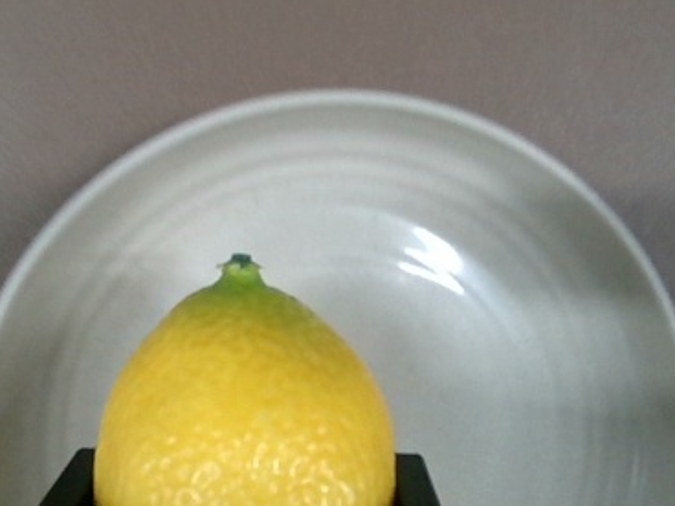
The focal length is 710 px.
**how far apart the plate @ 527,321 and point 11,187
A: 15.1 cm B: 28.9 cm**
A

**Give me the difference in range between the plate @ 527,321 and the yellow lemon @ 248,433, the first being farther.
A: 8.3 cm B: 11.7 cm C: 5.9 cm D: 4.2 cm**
A

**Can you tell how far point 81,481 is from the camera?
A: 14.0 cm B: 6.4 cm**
A

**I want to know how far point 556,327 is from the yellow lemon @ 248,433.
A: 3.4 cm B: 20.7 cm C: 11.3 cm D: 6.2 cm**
C

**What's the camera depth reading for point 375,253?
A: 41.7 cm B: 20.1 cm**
B

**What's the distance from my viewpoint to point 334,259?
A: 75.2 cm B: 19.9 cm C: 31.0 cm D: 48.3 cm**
B

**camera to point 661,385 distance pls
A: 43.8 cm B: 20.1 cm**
B

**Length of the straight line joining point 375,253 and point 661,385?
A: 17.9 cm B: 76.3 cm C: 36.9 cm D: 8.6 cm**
D

